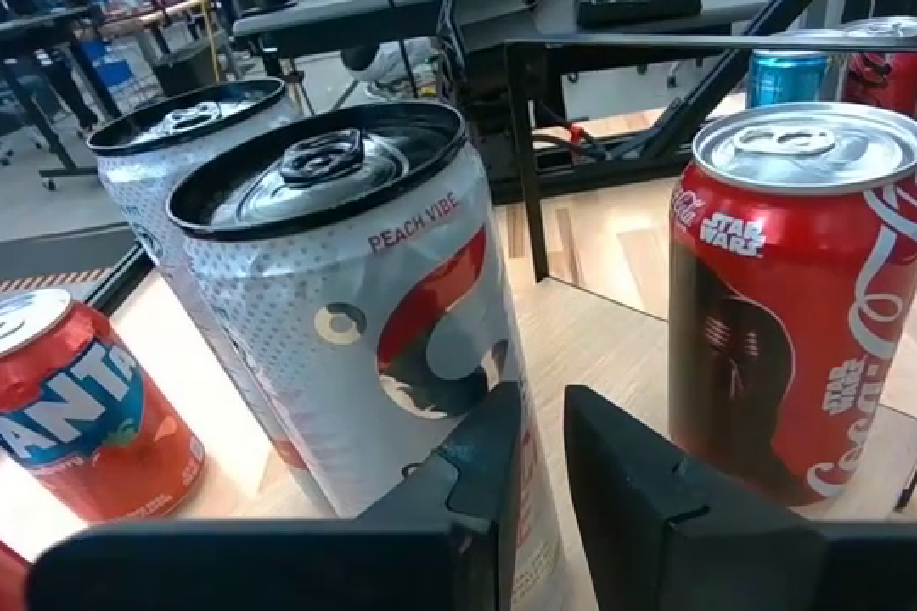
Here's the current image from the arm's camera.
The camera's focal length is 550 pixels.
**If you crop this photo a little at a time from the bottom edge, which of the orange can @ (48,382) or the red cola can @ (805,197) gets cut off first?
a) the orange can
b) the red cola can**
a

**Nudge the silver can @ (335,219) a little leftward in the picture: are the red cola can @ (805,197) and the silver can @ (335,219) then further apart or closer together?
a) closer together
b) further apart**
b

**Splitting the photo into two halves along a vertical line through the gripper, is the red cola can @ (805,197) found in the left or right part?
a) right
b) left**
a

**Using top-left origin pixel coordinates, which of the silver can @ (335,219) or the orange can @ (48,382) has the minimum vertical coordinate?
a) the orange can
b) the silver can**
b

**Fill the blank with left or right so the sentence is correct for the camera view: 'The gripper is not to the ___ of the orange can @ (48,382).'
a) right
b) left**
b

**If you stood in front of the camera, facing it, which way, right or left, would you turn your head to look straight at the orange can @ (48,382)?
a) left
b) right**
b

